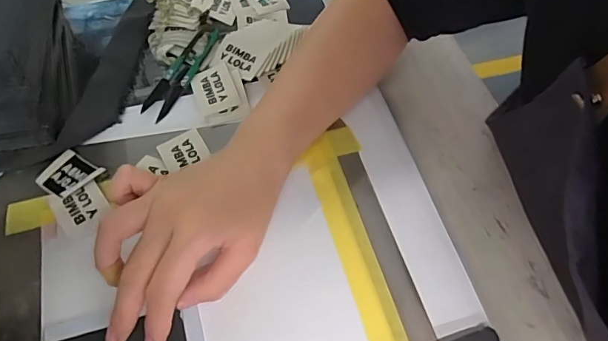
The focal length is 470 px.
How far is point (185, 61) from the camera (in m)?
0.404
